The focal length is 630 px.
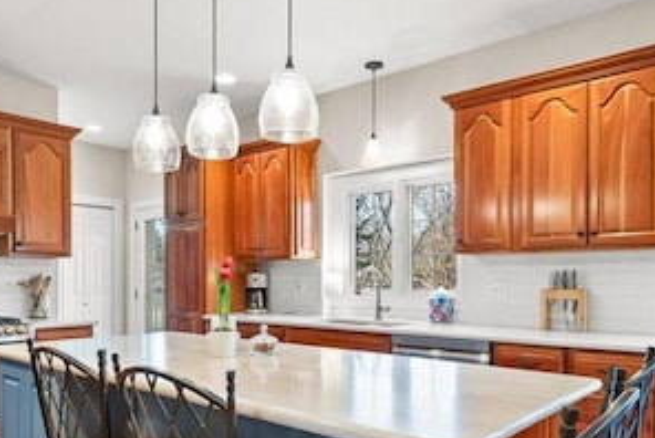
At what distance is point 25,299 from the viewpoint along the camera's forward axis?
4.67m

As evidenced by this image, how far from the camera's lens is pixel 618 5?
12.2ft

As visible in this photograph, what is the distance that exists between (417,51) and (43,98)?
286 centimetres

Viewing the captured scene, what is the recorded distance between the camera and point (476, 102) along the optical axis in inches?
157

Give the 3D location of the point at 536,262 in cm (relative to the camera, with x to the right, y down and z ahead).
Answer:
(128, 29, 399)

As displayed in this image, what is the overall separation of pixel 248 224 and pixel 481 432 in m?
4.09

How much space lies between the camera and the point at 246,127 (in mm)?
5708

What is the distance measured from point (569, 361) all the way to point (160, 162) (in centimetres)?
219

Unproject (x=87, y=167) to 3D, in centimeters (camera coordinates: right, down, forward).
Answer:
(-267, -55, 685)

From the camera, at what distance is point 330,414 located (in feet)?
4.64

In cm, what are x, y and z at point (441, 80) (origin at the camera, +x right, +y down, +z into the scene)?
(77, -93, 452)

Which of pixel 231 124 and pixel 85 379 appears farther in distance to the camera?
pixel 231 124

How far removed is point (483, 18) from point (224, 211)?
2.55 m

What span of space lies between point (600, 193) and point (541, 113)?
0.57 meters

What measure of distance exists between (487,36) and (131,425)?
11.3ft

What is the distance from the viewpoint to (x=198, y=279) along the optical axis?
518 cm

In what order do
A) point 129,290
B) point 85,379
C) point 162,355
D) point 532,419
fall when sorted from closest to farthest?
point 532,419 < point 85,379 < point 162,355 < point 129,290

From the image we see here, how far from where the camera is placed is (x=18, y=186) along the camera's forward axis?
14.3ft

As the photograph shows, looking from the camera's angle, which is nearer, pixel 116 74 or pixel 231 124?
pixel 231 124

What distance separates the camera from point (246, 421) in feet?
6.47

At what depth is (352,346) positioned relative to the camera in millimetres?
4023

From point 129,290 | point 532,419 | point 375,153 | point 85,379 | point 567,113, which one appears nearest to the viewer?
point 532,419

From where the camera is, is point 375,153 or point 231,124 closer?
point 231,124
